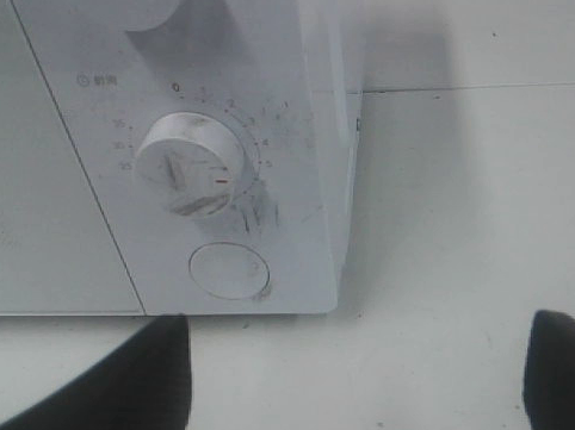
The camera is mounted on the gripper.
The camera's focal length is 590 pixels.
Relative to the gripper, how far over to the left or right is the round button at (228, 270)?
Left by 5.4 cm
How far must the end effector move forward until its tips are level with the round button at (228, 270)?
13.6 cm
